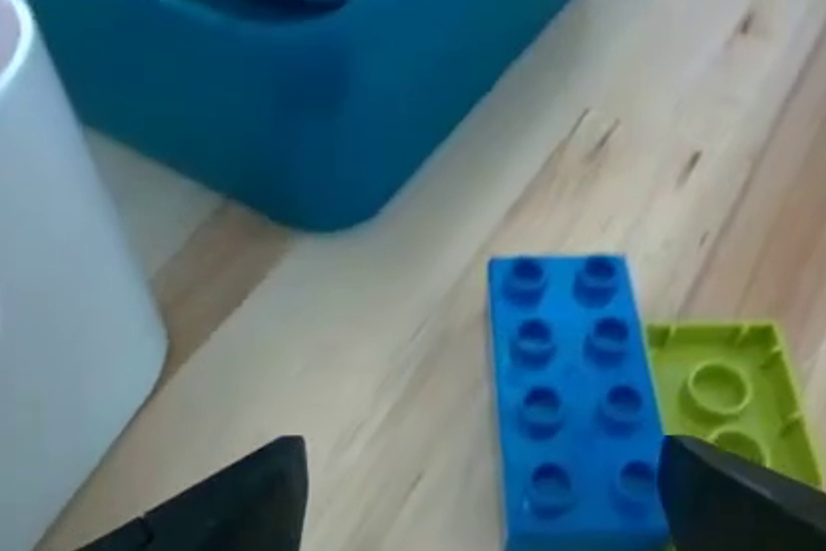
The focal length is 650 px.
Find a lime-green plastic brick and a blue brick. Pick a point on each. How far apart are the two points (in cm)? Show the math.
Lime-green plastic brick: pixel (725, 384), depth ~ 14.1 cm
Blue brick: pixel (579, 420), depth ~ 12.7 cm
Offset across the image ~ 3.5 cm
Depth offset = 14.1 - 12.7 = 1.4 cm
Total distance = sqrt(offset across the image**2 + depth offset**2) = sqrt(3.5**2 + 1.4**2) = 3.8 cm
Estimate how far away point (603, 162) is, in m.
0.192
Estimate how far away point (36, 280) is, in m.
0.109
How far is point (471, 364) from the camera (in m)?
0.158
